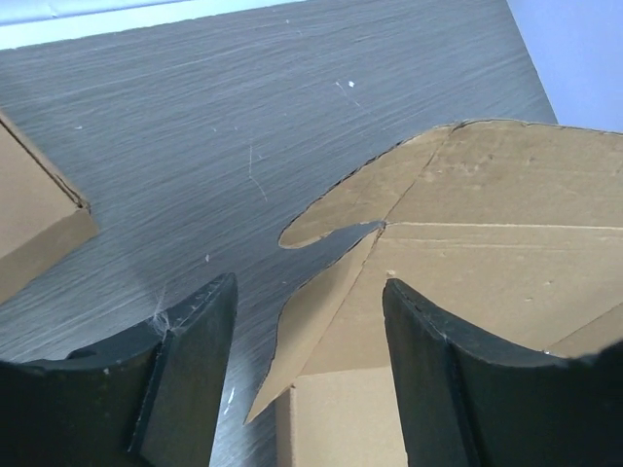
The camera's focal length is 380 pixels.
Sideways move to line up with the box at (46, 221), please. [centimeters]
16.0 to the left
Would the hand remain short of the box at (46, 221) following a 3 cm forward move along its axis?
Yes
